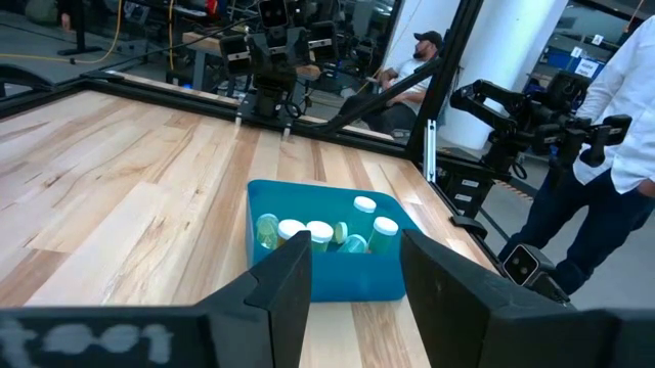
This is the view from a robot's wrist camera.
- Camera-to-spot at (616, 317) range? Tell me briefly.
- It's roughly 0.035 m from the lens.
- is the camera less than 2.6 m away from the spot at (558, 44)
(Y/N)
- N
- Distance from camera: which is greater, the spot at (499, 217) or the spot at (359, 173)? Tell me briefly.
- The spot at (499, 217) is deeper.
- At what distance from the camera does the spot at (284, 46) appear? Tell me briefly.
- Maybe 0.540 m.
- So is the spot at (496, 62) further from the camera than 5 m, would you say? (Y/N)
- N
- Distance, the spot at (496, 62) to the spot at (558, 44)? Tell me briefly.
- About 0.844 m apart.
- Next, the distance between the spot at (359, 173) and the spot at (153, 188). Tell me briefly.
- The distance is about 0.379 m.
